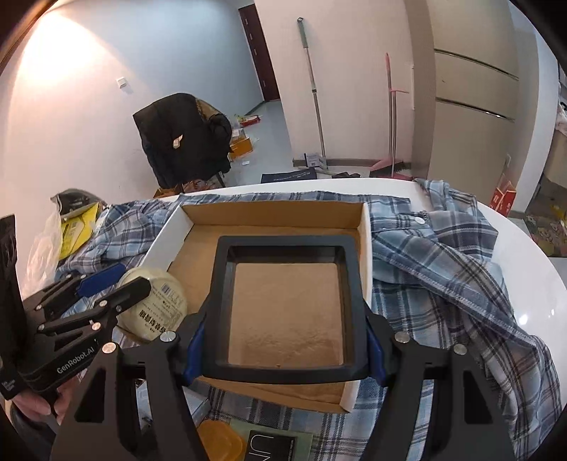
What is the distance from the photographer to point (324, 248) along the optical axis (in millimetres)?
104

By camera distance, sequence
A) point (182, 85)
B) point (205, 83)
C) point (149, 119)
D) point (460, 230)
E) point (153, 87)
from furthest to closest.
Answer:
point (205, 83)
point (182, 85)
point (153, 87)
point (149, 119)
point (460, 230)

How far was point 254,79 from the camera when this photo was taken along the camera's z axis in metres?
3.298

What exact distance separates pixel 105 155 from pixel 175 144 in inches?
28.06

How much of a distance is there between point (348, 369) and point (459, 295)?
4.94 inches

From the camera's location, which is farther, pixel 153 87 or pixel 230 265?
pixel 153 87

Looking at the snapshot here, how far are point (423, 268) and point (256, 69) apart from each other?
4.527 m

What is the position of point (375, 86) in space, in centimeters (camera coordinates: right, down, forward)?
(59.1, -96.5, 105.8)

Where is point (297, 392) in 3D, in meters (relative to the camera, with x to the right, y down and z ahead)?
(0.012, 0.124, 0.141)

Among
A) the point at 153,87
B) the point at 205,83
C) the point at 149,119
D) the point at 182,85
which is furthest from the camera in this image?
the point at 205,83

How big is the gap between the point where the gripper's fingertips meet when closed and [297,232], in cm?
12.8

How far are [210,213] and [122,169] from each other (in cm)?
178.5

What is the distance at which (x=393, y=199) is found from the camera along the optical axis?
257 millimetres

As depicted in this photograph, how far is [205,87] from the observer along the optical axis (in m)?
2.194

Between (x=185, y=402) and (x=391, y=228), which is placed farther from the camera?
(x=391, y=228)

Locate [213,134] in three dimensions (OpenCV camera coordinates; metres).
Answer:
(-0.448, -0.659, 1.242)

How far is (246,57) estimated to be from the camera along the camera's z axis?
2935mm

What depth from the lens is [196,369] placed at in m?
0.066

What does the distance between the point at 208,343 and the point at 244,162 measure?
212.5cm

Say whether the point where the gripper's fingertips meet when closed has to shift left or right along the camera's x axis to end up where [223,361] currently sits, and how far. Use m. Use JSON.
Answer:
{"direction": "left", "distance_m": 0.025}

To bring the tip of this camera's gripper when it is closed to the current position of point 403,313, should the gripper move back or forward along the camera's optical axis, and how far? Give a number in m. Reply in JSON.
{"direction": "forward", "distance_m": 0.037}

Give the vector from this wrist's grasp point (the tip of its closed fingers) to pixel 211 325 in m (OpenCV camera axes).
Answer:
(-0.031, 0.000, -0.047)

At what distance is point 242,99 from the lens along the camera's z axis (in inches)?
120.18

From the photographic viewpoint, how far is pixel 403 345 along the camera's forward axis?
0.064 metres

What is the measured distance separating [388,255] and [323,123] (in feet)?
4.821

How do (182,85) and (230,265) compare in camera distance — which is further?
(182,85)

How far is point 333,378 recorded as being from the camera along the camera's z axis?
6.8 centimetres
